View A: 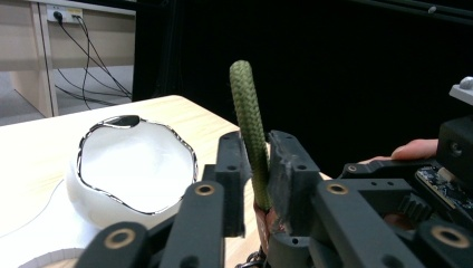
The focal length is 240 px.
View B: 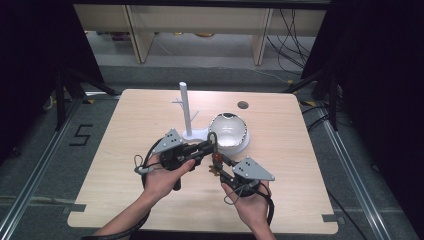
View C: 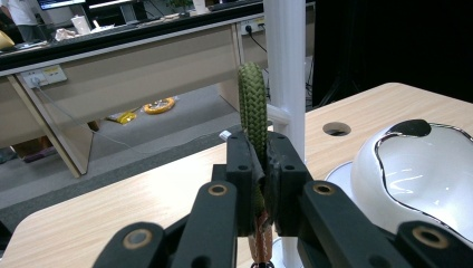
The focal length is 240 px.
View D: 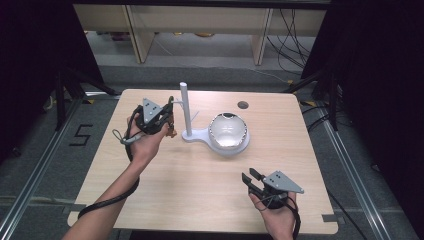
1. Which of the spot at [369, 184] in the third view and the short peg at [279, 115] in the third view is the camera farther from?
spot at [369, 184] in the third view
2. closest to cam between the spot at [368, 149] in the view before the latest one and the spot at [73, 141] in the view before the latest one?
spot at [368, 149] in the view before the latest one
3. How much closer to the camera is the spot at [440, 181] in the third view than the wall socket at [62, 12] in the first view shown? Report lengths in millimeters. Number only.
1013
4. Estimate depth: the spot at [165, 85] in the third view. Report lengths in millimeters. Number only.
1499
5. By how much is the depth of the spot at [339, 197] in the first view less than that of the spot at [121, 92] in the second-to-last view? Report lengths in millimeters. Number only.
1329
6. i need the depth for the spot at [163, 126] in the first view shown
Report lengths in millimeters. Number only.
309
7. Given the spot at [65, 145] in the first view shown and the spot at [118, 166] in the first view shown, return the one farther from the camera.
spot at [65, 145] in the first view shown
